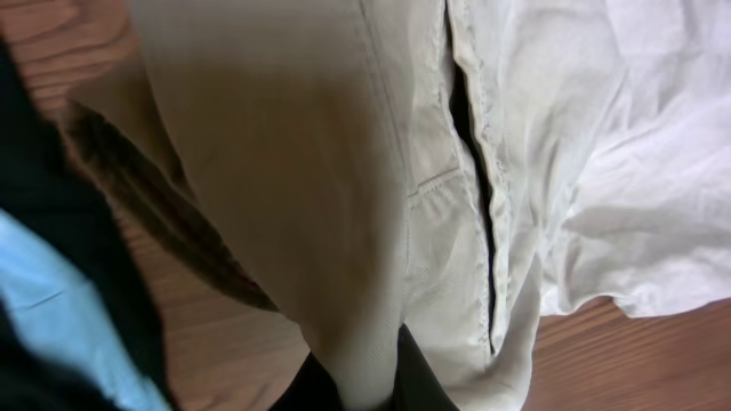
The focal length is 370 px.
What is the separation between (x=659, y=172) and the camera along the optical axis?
28.4 cm

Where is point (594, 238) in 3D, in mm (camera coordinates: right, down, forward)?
(178, 24, 289)

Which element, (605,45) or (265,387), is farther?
(265,387)

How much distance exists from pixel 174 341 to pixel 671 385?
0.459m

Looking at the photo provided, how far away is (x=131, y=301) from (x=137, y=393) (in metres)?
0.071

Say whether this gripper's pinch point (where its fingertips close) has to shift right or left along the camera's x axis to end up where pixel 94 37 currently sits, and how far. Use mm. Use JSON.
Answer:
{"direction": "left", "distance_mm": 157}

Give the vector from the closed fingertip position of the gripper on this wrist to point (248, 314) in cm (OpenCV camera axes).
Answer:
(-8.8, 4.7, 18.1)

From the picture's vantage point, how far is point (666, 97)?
267 millimetres

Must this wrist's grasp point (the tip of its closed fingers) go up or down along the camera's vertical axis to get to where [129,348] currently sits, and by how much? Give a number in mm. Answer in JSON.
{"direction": "down", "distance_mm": 66}

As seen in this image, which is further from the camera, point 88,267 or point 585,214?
point 585,214

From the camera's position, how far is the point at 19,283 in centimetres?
23.1

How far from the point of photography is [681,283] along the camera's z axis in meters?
0.297

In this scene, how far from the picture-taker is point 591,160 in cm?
27.4

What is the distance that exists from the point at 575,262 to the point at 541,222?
0.045 meters

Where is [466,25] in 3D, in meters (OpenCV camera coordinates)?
(0.061, -0.112, 0.228)

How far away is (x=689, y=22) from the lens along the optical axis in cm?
24.4

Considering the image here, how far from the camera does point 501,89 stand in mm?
248

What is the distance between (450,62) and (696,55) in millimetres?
183

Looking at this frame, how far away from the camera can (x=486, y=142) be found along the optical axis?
0.817 ft

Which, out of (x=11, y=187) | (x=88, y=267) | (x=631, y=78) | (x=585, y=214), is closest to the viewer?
(x=11, y=187)

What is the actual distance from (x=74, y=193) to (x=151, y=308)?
0.093 m

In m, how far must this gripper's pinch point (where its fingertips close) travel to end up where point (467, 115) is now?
0.193

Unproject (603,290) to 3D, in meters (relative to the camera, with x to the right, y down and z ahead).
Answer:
(0.186, 0.066, 0.290)

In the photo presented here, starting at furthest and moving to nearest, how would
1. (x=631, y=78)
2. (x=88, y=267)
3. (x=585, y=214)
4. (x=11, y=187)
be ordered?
(x=585, y=214) → (x=631, y=78) → (x=88, y=267) → (x=11, y=187)

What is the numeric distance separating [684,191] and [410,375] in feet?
1.096

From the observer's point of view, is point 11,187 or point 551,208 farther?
point 551,208

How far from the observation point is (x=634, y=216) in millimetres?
293
